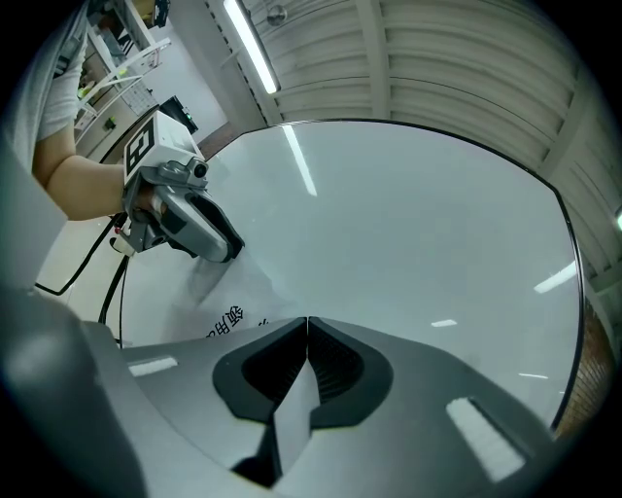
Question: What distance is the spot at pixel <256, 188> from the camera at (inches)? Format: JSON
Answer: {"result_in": 9.4}

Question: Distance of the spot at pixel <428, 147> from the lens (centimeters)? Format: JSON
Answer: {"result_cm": 17.7}

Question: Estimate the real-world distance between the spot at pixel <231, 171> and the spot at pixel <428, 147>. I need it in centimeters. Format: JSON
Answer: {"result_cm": 43.4}

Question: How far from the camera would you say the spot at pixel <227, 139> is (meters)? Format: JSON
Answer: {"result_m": 2.359}

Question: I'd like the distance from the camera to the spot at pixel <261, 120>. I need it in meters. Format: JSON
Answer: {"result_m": 1.829}

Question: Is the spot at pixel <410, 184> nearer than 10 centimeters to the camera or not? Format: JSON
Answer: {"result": false}

